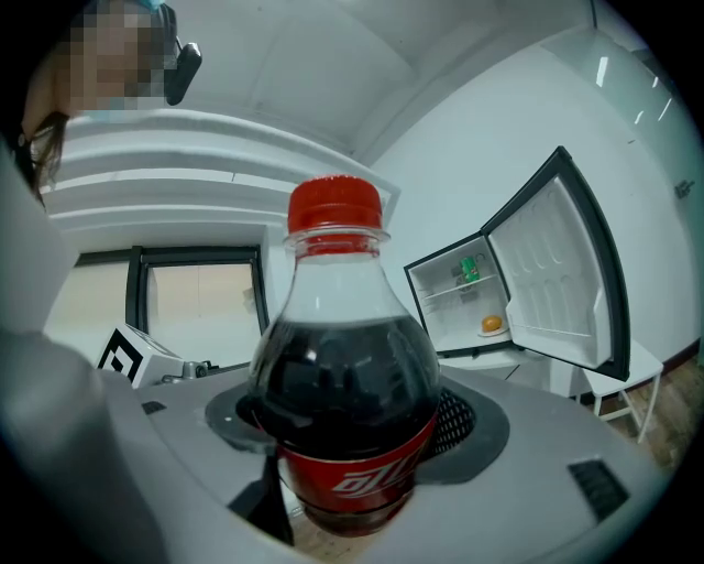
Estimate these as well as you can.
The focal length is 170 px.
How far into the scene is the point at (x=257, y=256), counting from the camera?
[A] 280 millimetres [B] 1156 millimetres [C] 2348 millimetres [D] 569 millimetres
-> [B] 1156 millimetres
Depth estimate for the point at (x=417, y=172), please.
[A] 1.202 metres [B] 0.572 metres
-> [A] 1.202 metres
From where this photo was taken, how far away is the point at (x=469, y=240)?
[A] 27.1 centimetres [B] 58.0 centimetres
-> [B] 58.0 centimetres
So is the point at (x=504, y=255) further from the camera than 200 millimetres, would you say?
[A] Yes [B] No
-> [A] Yes
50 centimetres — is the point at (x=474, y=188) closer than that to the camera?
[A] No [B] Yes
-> [A] No
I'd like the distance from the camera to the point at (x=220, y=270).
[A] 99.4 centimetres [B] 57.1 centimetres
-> [A] 99.4 centimetres
